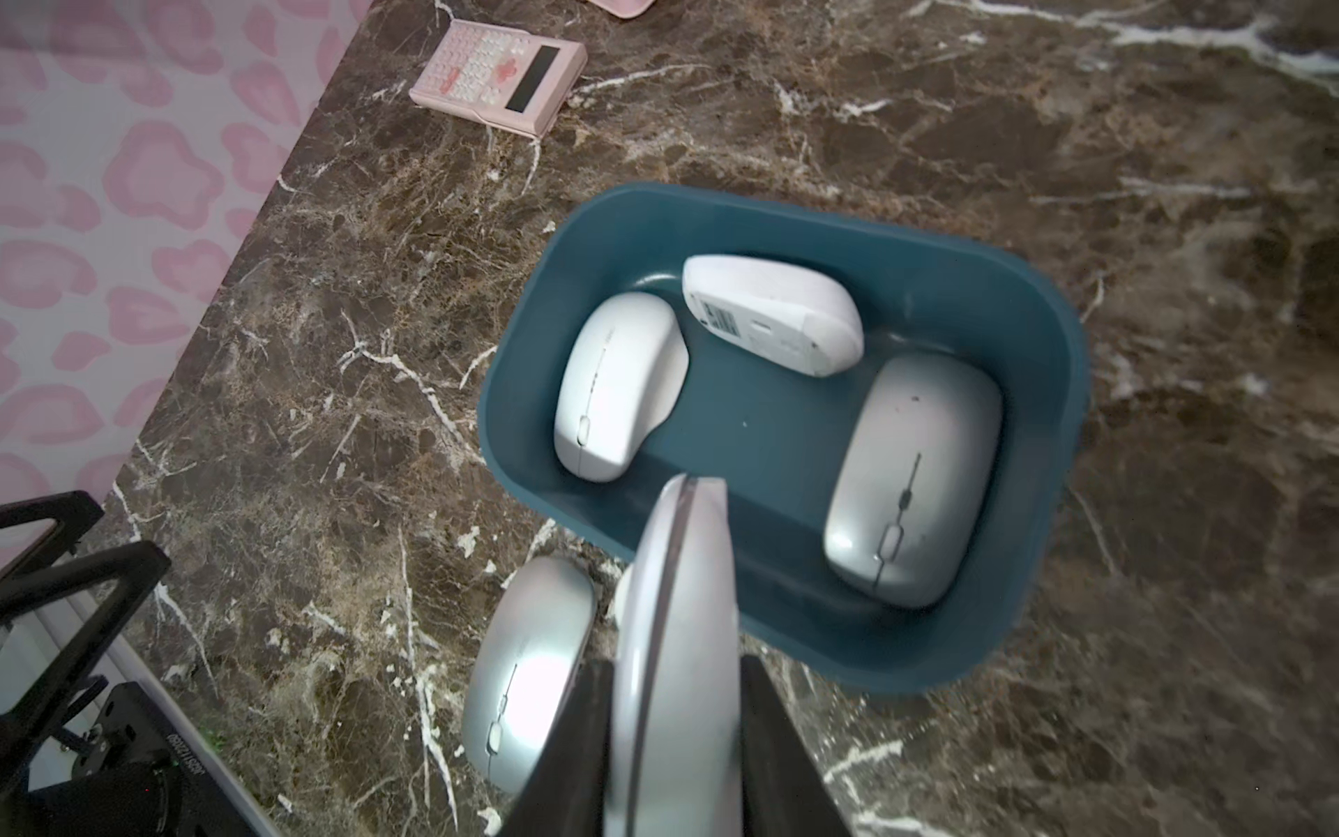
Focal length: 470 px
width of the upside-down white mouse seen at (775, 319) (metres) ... 0.051
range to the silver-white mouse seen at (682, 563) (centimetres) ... 7.5
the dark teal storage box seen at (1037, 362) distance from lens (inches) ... 7.3
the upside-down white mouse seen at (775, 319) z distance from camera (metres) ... 0.219
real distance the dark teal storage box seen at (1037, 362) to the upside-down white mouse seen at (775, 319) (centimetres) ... 10.5
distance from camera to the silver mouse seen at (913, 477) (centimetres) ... 20.5
